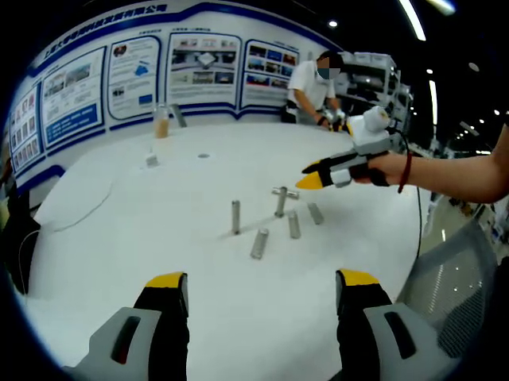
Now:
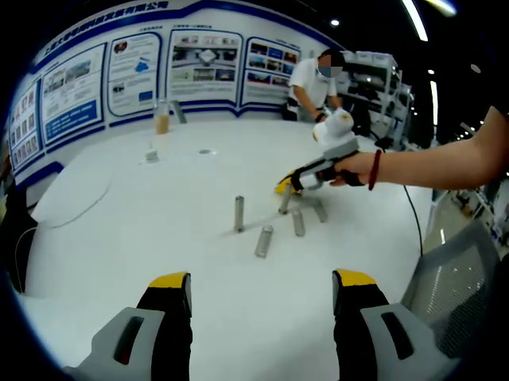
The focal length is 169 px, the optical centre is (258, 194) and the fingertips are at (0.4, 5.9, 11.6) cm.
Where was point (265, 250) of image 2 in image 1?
[260, 252]
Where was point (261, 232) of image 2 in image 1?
[257, 234]
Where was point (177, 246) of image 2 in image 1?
[176, 249]
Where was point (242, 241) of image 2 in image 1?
[239, 244]
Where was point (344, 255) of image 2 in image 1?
[340, 256]
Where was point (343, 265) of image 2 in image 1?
[344, 265]
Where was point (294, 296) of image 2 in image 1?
[289, 296]
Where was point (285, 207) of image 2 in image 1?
[281, 210]
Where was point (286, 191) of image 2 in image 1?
[282, 195]
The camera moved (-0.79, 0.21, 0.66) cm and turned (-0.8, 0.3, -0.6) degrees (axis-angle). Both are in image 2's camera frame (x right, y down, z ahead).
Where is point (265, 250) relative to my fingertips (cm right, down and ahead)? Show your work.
Match in image 1: (260, 252)
Lens distortion: small
Corrected for the turn = (260, 252) rotated by (0.8, -0.3, 0.6) degrees = (259, 249)
Shift in x = 259 - 265 = -6 px, too small to triangulate
Estimated depth: about 22.1 cm
Right of the camera: about 0.9 cm
Down from the camera: about 7.6 cm
From the fingertips = (right, down, depth) - fingertips = (0.9, 7.6, 22.1) - (0.4, 5.9, 11.6) = (0.5, 1.7, 10.5) cm
Would closing now pinch that exact spot? no
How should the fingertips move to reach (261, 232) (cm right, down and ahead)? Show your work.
Match in image 1: (257, 234)
Lens distortion: small
Corrected for the turn = (257, 234) rotated by (0.8, -0.3, 0.6) degrees = (256, 232)
Shift in x = 256 - 261 = -5 px, too small to triangulate
Estimated depth: about 24.7 cm
Right of the camera = (x - centre x) * depth / focal length = (261 - 258) * 24.7 / 169 = 0.4 cm
Down from the camera = (y - centre y) * depth / focal length = (232 - 194) * 24.7 / 169 = 5.6 cm
From the fingertips = (right, down, depth) - fingertips = (0.4, 5.6, 24.7) - (0.4, 5.9, 11.6) = (0.0, -0.3, 13.1) cm
Would closing now pinch that exact spot? no
